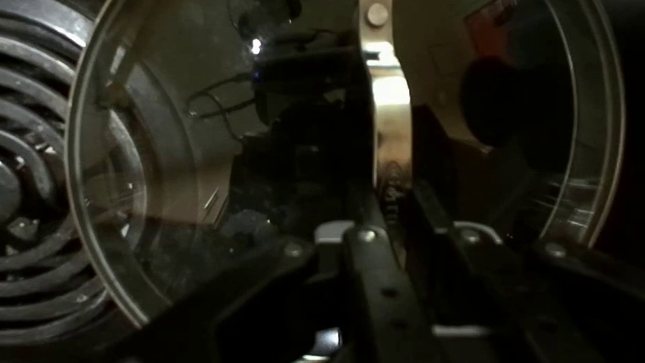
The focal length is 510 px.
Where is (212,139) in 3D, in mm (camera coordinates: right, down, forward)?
(-47, -18, 216)

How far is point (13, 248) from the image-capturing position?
0.225 metres

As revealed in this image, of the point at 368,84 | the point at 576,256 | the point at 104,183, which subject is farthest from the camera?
the point at 104,183

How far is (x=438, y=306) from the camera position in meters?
0.137

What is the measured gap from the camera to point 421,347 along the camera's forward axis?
8.4cm

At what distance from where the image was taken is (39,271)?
23.5cm

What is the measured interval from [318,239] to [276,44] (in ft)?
0.332

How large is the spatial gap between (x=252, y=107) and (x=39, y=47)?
0.292ft

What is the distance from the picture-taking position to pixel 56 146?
0.212 m

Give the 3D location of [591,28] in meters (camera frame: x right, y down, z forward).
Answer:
(0.104, -0.059, 0.203)

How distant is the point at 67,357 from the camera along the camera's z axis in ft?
0.839

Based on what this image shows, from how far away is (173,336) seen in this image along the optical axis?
92 mm

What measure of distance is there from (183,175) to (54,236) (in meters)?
0.068

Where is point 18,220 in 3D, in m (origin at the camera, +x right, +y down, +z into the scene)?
(-0.135, 0.018, 0.221)

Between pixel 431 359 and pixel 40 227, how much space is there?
0.204m

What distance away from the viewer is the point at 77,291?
0.240m

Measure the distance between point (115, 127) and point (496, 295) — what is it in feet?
0.509

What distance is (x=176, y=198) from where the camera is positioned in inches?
8.54

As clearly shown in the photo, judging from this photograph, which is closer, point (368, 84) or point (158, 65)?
point (368, 84)

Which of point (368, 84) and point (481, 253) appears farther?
point (368, 84)

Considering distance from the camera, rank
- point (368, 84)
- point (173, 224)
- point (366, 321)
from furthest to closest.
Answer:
point (173, 224), point (368, 84), point (366, 321)

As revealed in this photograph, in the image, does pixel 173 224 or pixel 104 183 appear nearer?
pixel 104 183

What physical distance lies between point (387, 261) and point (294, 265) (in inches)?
0.80
